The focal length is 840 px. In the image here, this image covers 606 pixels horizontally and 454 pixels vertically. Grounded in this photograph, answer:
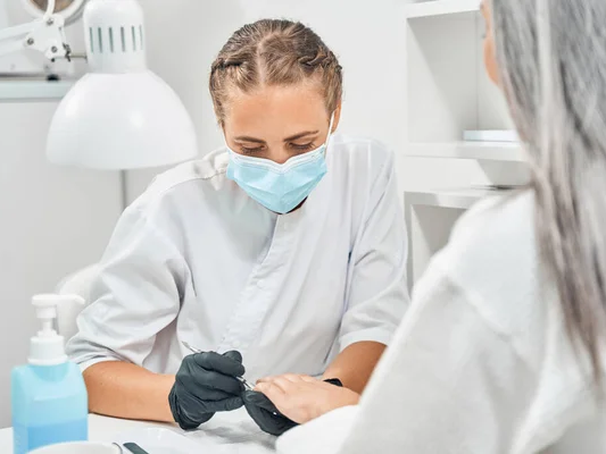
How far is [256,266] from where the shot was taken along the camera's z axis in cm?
146

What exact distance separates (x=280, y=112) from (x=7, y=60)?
1370mm

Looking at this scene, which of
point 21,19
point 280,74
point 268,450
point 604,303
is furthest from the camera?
point 21,19

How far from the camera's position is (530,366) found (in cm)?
64

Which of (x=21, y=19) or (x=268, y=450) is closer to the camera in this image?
(x=268, y=450)

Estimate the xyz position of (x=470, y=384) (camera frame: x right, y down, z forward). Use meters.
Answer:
(0.13, 0.12, 0.66)

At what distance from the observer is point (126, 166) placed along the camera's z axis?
1746 millimetres

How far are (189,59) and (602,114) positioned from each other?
72.9 inches

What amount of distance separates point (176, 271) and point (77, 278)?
9.5 inches

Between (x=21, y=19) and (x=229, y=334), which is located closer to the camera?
(x=229, y=334)

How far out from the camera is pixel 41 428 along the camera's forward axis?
3.06 ft

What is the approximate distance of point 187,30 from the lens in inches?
92.3

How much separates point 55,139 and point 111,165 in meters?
0.16

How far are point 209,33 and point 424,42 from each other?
803 mm

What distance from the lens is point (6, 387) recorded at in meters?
2.43

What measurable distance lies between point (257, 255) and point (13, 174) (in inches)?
47.6

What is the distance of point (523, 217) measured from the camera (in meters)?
0.65

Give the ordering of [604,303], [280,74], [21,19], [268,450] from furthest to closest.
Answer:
1. [21,19]
2. [280,74]
3. [268,450]
4. [604,303]

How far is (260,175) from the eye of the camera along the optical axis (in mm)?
1357

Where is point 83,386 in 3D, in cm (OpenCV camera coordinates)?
(-25, 18, 95)

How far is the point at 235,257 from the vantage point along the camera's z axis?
1.45 m

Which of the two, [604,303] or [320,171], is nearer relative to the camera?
[604,303]

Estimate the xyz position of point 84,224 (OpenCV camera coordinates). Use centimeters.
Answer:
(-66, -1, 251)
